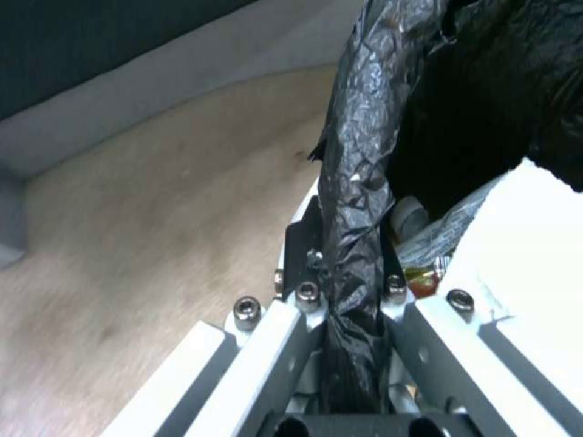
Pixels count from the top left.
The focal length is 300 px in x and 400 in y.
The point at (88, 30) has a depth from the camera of 11.9 inches.
